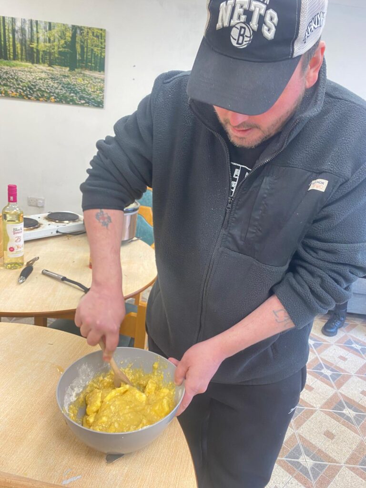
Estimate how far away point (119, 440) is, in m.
0.80
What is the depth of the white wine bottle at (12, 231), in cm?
143.6
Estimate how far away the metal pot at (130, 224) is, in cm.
183.0
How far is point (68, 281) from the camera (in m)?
1.41
